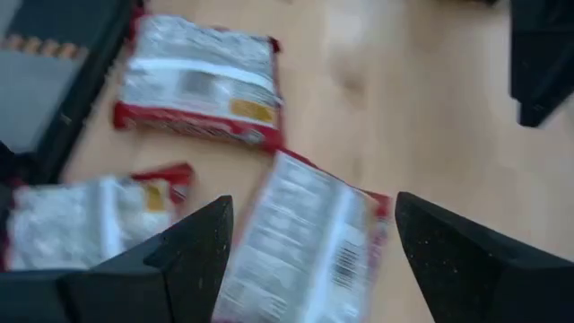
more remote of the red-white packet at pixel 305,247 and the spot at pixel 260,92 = the spot at pixel 260,92
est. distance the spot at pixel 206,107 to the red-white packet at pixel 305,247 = 4.9 inches
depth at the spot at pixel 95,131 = 9.0 inches
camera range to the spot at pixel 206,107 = 8.6 inches
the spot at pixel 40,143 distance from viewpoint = 8.2 inches
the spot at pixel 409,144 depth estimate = 10.8 inches
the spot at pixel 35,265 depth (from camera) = 6.2 inches
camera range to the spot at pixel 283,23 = 12.0 inches
